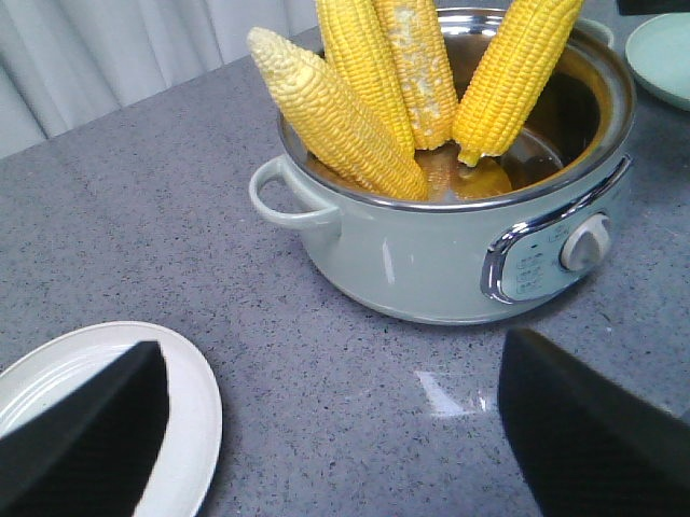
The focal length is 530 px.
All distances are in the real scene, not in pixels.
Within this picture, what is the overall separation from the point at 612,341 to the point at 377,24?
11.13 inches

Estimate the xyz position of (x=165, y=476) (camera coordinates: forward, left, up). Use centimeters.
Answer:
(34.7, 10.8, -15.4)

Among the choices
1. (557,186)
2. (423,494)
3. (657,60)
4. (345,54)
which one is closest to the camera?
(557,186)

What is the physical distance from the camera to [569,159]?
0.41m

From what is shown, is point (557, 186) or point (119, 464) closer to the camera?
point (119, 464)

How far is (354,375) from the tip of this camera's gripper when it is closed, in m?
0.27

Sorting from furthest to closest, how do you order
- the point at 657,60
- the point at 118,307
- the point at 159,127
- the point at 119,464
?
the point at 159,127 > the point at 657,60 > the point at 118,307 > the point at 119,464

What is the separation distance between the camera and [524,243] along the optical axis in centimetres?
30.7

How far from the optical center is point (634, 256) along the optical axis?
0.42 meters

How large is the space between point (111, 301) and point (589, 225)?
1.244ft

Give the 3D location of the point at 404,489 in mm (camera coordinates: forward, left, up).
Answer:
(329, -44, -154)

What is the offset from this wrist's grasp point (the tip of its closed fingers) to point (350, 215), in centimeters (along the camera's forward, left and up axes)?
(20.4, -1.1, 4.4)

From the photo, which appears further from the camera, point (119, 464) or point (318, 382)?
point (318, 382)

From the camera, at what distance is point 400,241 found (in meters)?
0.32

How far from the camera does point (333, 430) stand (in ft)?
1.18

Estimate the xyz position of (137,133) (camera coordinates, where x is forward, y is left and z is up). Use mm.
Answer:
(642, 235, 126)

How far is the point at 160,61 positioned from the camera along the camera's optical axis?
2.233 ft

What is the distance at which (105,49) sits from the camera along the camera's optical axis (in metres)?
0.65

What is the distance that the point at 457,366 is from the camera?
0.38 meters

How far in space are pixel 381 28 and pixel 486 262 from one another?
20.5 cm

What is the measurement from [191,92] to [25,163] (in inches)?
8.41

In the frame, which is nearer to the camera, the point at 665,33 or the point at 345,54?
the point at 345,54

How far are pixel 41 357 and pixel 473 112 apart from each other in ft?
1.23

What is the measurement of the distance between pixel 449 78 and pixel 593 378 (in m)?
0.37

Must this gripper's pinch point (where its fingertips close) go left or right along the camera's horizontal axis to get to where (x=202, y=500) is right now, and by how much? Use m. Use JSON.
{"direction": "left", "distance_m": 0.076}

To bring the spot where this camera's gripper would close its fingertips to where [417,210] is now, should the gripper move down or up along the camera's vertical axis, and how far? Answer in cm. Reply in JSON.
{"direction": "up", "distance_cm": 4.6}

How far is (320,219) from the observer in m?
0.33
